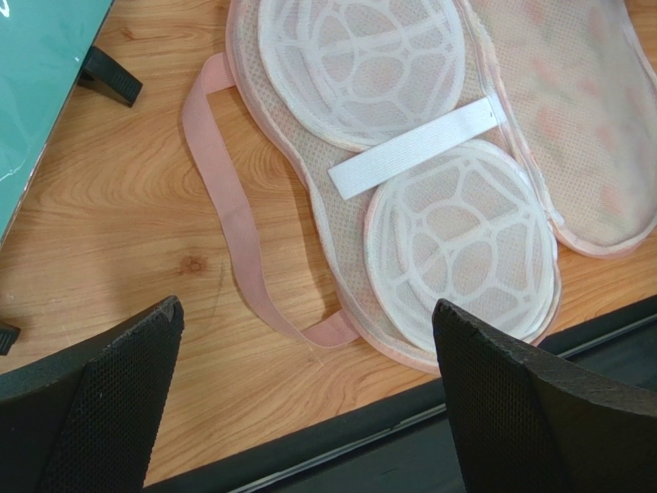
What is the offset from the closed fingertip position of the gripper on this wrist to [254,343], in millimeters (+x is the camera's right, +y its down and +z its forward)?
(-38, 39, 121)

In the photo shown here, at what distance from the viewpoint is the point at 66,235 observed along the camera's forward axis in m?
0.237

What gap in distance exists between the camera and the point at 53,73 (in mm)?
206

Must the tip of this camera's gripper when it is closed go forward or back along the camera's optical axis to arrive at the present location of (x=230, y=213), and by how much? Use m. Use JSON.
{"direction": "forward", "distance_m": 0.121}

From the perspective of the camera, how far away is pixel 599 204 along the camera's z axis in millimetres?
382

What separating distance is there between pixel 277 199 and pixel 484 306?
0.528 feet

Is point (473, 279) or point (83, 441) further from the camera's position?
point (473, 279)

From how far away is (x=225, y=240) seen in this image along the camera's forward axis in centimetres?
26.8

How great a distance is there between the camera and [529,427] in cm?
8.4

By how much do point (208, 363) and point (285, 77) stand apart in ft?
0.586

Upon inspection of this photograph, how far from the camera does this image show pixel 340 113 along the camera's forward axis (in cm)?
28.7

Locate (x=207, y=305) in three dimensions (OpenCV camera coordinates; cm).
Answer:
(-7.2, 3.5, 26.2)

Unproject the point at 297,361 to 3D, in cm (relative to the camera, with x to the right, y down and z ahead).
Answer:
(-2.0, 7.3, 27.9)

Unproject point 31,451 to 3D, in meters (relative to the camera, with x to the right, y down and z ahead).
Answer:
(-0.046, 0.032, 0.066)

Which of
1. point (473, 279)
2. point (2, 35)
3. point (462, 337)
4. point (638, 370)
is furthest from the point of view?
point (638, 370)

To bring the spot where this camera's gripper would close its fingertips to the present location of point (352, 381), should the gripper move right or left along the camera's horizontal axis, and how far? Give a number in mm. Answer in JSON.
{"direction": "right", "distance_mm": 23}

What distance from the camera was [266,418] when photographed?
0.885 feet

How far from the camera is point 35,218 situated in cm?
23.2

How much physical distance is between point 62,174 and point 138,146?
4.4 centimetres

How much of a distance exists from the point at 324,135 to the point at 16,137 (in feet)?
0.538

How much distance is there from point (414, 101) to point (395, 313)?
143 mm

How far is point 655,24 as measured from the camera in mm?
423

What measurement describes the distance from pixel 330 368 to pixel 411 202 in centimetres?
12.1

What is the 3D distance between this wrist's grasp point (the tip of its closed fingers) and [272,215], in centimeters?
14.0

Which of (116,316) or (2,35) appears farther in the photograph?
(116,316)

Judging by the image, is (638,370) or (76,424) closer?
(76,424)

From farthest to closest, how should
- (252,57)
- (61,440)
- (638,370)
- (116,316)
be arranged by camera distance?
(638,370)
(252,57)
(116,316)
(61,440)
